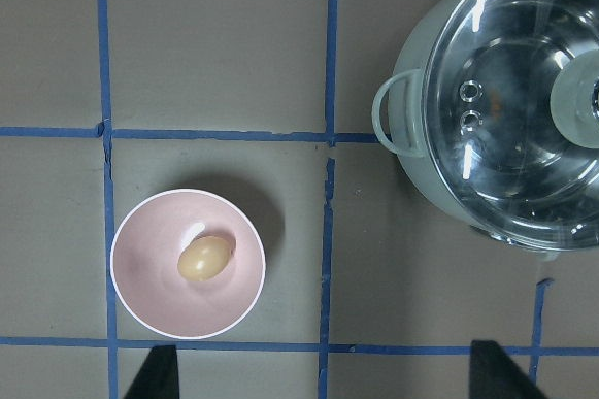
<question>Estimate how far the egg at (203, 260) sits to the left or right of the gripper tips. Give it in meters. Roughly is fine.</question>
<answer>That's 0.10m left.</answer>
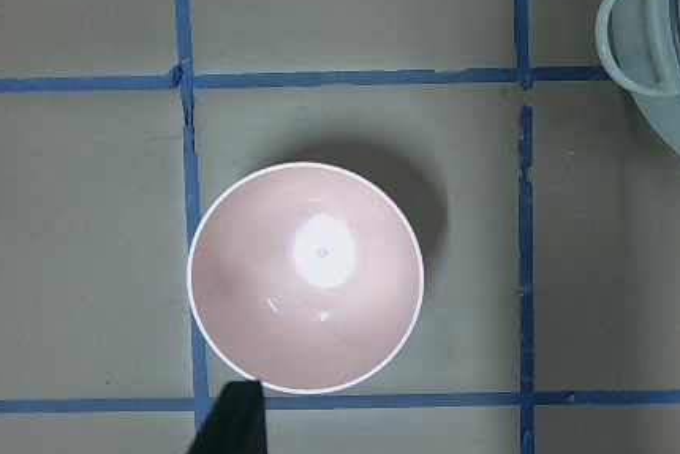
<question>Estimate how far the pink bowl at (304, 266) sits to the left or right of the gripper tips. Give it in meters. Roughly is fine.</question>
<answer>That's 0.10m left.</answer>
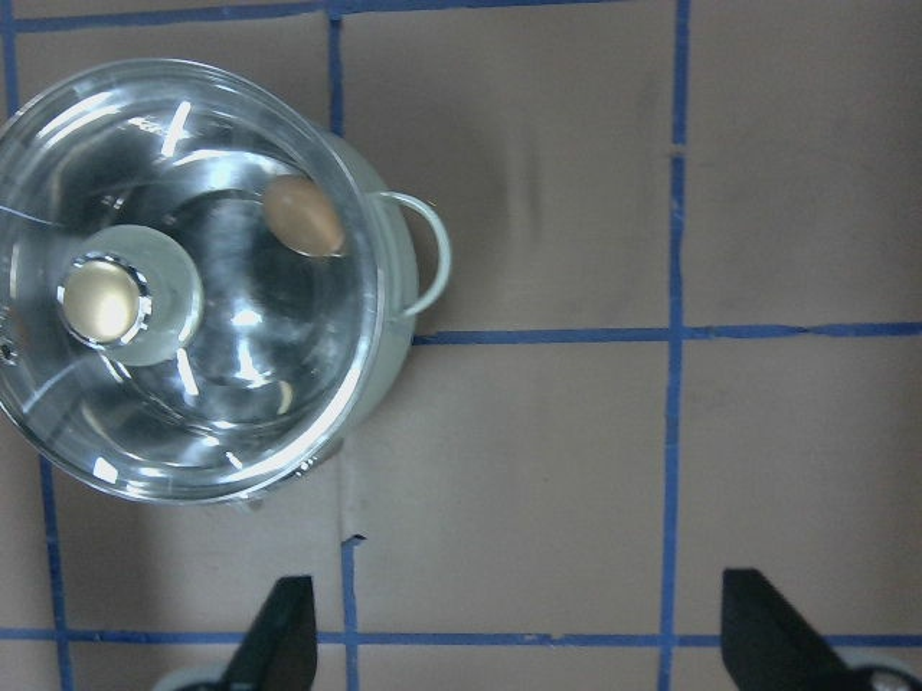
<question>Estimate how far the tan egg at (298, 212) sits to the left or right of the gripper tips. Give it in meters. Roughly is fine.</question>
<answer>That's 0.11m left.</answer>
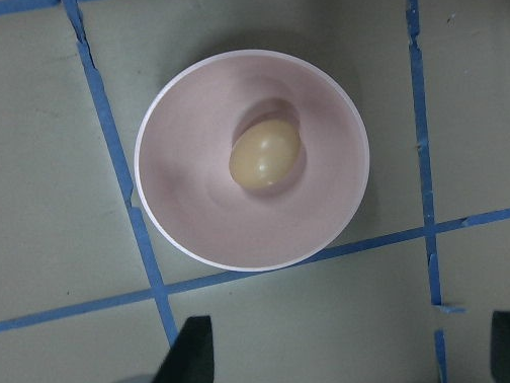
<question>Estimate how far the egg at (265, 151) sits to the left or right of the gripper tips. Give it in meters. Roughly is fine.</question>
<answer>That's 0.05m left.</answer>
